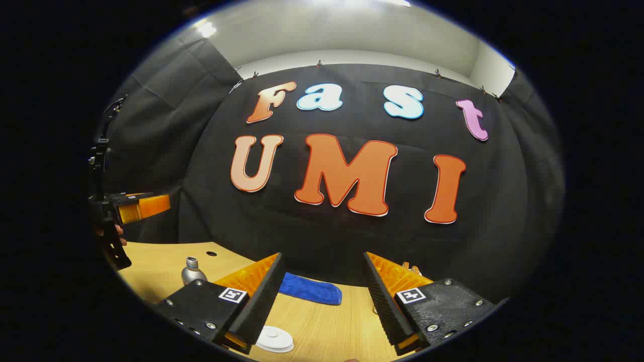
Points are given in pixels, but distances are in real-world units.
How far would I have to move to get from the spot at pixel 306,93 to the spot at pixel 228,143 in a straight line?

approx. 523 mm

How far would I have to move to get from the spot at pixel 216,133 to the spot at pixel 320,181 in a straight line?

approx. 783 mm

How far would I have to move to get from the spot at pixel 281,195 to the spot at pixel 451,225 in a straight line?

approx. 671 mm

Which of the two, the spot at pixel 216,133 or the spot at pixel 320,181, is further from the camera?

the spot at pixel 216,133

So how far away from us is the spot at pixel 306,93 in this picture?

approx. 712 mm

